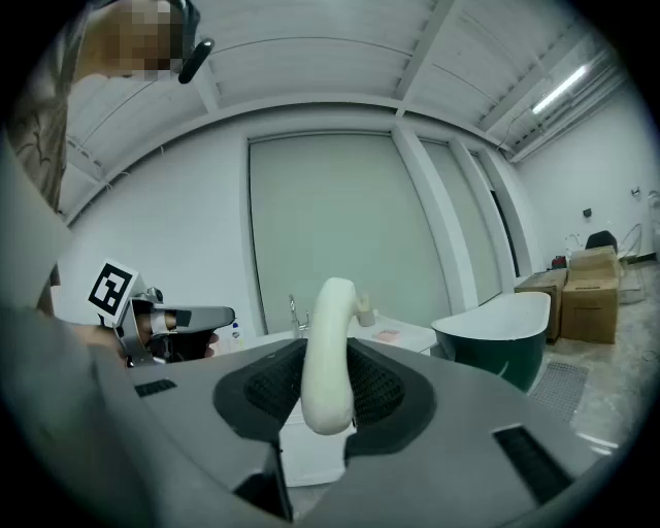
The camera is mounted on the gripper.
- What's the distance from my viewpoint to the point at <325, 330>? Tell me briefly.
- Approximately 9.9 centimeters.
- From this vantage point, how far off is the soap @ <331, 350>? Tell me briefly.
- Somewhere near 9.2 centimeters.
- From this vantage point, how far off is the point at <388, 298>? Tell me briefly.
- Maybe 116.4 centimeters.
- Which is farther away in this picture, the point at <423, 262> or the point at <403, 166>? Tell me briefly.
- the point at <403, 166>
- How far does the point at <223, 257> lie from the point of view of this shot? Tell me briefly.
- The camera is 88.8 centimeters from the point at <223, 257>.
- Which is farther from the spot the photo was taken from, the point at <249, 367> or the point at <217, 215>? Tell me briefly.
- The point at <217, 215> sits farther back.
